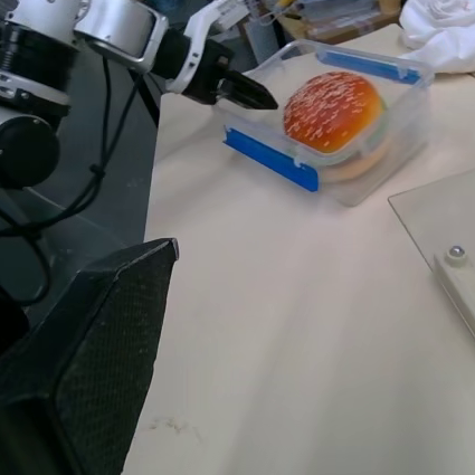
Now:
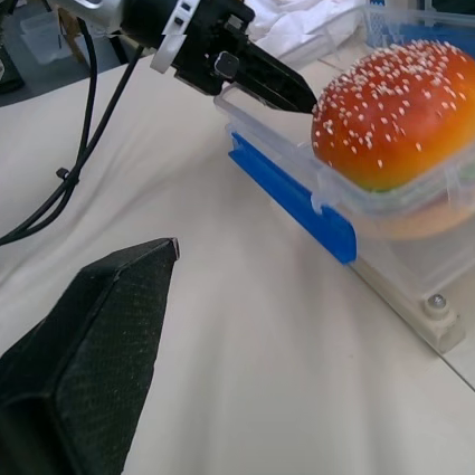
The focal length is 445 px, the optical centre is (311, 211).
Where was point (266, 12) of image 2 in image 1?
[424, 25]
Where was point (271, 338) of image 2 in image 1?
[366, 380]
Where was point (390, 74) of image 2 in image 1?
moved
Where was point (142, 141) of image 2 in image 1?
hidden
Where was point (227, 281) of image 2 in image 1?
[334, 308]
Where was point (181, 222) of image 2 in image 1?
[302, 237]
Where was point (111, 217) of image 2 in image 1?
[240, 218]
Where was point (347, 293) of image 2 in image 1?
[454, 353]
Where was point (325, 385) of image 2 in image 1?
[412, 449]
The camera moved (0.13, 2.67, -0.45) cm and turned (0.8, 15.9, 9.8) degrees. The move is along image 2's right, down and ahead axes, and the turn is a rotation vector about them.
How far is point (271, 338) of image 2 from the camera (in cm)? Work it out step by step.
In image 1: (366, 380)
Lens distortion: small
With the camera's turn undone = (366, 380) rotated by (-0.8, -15.9, -9.8) degrees = (271, 385)
Shift in y = 385 − 338 = 47 px
Pixels from centre = 385 − 211 = 174 px
Depth = (focal length × move down − pixels from centre × move ahead) ÷ shift = (445 × 2.67 − 174 × (-0.45)) ÷ 47 = (1188.15 − (-78.3)) ÷ 47 = 1266.45 ÷ 47 = 26.9 cm
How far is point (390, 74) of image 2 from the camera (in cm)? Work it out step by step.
In image 1: it moved, so can't triangulate
Depth ≈ 21.3 cm
